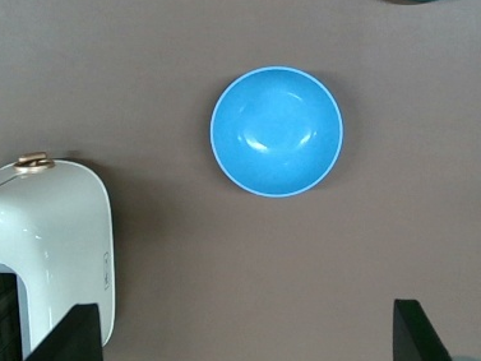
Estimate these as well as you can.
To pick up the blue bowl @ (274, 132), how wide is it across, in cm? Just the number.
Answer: 13.6
